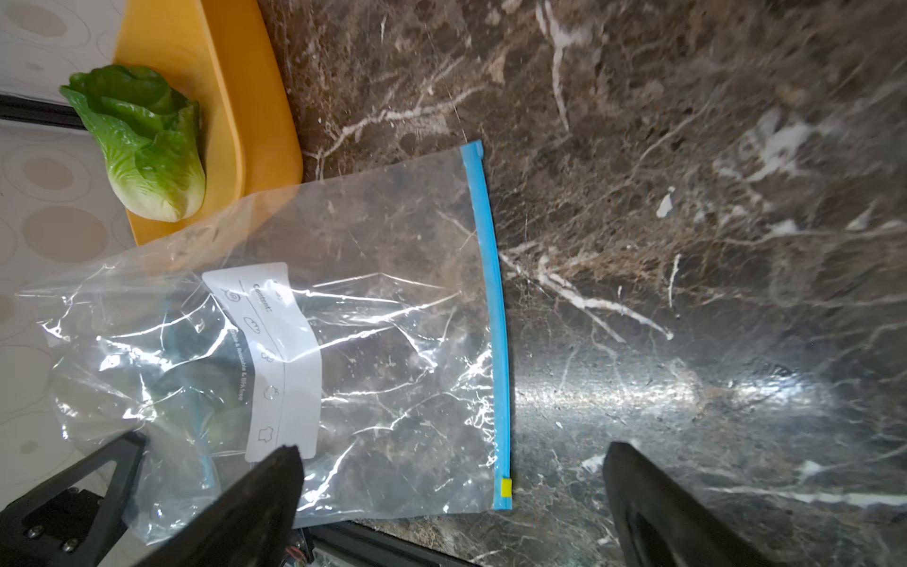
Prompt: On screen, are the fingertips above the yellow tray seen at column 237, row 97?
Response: No.

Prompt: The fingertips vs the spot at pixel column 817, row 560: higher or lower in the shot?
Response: In the shot, the fingertips appear higher than the spot at pixel column 817, row 560.

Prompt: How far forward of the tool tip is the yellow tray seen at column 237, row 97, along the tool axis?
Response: Approximately 24.0 cm.

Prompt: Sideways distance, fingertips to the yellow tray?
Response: 18.4 cm left or so.

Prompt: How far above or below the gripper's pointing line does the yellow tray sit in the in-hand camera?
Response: Target offset 9.8 cm up.

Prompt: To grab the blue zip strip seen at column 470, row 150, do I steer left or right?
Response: Right, I think.

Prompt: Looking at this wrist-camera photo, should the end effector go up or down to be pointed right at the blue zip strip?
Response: Up, in the image.

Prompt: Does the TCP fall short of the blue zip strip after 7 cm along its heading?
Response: Yes

